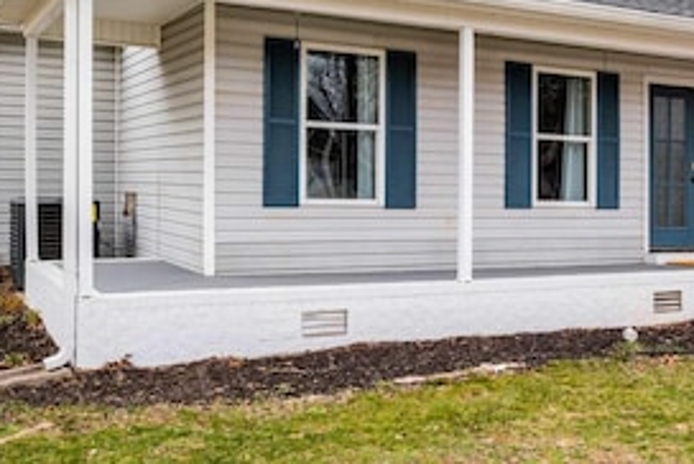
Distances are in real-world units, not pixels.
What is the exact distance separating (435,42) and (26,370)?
468 cm

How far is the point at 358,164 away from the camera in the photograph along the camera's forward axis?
9.11m

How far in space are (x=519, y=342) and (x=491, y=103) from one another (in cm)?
270

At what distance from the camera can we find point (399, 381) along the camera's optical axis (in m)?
6.85

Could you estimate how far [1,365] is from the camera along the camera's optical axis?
7566 millimetres

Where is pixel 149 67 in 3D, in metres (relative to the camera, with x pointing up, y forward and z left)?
(1.79, 10.53, 2.08)

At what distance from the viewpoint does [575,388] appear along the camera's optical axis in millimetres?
6546

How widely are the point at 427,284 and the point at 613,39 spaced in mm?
3040

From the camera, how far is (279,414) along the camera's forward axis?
19.9 feet

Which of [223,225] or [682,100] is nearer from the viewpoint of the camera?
[223,225]

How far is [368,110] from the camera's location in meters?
9.08

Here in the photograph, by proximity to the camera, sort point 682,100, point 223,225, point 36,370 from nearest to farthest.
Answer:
point 36,370 < point 223,225 < point 682,100

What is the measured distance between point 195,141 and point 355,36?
69.1 inches

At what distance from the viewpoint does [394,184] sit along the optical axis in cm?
920

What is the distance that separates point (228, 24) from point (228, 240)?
1.90m

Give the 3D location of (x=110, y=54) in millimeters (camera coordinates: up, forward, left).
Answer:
(2210, 12134, 2852)

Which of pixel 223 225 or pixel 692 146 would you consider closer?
pixel 223 225

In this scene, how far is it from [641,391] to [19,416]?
12.9 feet

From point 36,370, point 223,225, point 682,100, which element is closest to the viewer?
point 36,370

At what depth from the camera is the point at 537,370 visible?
7161 millimetres

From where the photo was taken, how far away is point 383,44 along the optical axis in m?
9.04

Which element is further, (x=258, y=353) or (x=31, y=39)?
(x=31, y=39)

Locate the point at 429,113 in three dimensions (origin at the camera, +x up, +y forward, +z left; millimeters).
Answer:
(1183, 9391, -830)
